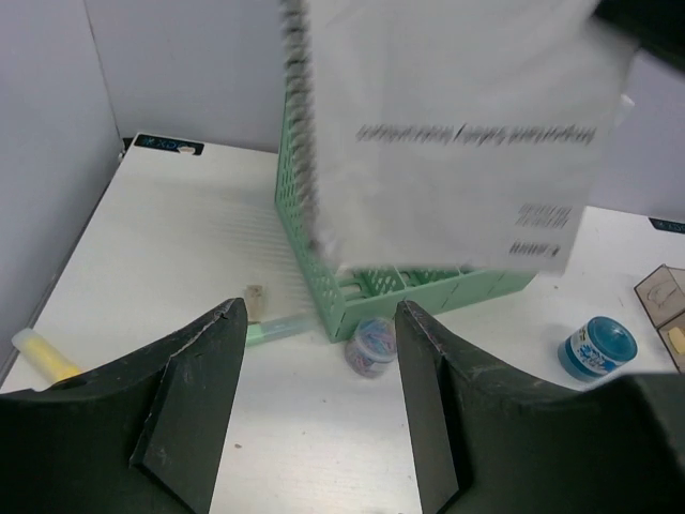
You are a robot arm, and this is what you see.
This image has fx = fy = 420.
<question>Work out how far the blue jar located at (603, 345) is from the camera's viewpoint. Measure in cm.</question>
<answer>52.3 centimeters</answer>
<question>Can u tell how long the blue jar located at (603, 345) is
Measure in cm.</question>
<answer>9.0 centimeters</answer>
